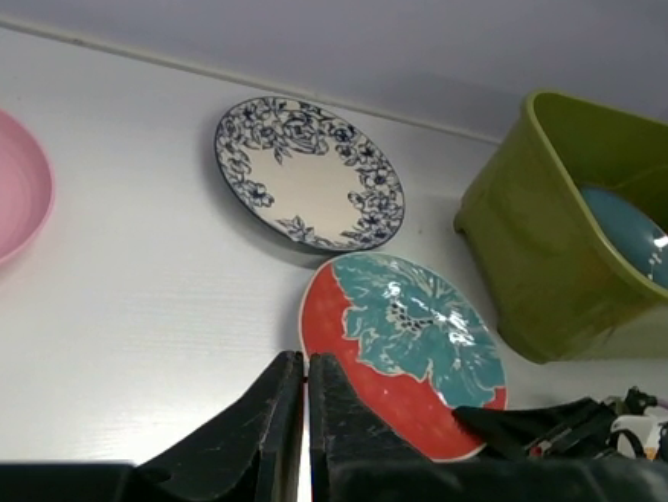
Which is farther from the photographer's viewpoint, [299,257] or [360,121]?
[360,121]

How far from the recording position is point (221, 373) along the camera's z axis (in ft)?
1.538

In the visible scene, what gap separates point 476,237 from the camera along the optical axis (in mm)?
681

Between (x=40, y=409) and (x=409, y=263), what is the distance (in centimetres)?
36.6

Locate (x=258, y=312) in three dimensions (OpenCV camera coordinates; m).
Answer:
(-0.066, 0.054, 0.520)

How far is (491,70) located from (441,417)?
0.504 metres

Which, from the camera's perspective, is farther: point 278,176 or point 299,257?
point 278,176

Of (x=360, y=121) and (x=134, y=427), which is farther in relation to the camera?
(x=360, y=121)

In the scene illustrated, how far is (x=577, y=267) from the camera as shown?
0.543 metres

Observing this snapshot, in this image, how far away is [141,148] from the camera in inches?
22.78

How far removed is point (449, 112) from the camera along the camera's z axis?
0.871m

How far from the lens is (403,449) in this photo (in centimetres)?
8.4

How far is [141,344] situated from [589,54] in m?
0.711

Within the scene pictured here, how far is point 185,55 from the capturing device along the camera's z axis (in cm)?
70.7

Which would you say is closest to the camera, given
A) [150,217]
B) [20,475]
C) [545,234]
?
[20,475]

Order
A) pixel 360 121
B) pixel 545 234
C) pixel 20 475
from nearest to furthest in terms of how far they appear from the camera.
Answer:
pixel 20 475 → pixel 545 234 → pixel 360 121

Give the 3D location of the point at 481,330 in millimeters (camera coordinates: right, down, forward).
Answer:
(149, 81, 601)

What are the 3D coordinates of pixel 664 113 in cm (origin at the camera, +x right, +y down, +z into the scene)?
(52.0, -21.5, 95.6)

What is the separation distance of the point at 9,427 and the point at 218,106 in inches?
16.09

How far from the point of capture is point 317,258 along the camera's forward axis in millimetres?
591

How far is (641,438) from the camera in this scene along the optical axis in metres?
0.477

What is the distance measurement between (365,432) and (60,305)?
0.414m

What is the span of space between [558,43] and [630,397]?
19.33 inches
